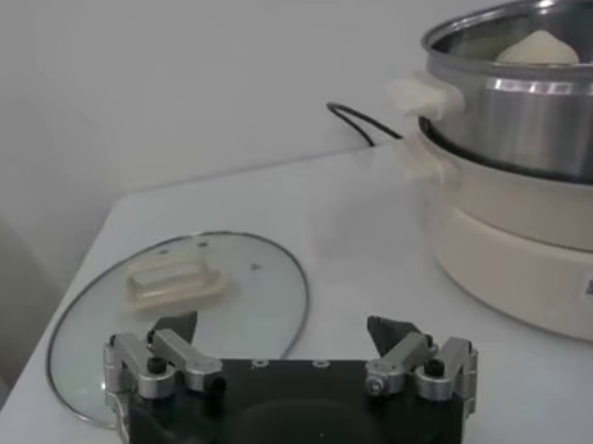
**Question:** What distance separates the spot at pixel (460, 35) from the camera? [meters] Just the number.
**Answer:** 0.427

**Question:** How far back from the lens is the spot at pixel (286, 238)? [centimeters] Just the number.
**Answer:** 53.7

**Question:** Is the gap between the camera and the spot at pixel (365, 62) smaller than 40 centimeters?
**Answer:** nope

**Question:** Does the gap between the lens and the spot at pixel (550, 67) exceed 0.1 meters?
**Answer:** yep

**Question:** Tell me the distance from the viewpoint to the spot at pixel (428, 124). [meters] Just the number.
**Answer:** 0.384

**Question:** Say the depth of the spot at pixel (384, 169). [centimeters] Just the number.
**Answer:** 66.0

